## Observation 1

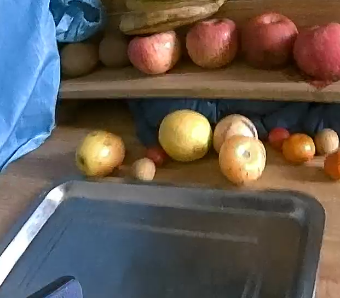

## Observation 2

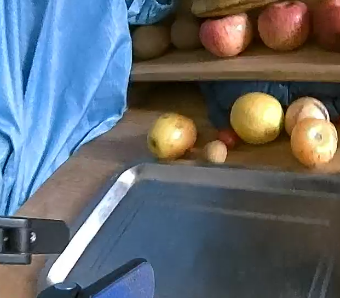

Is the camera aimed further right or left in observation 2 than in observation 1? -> left
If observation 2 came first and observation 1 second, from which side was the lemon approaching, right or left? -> right
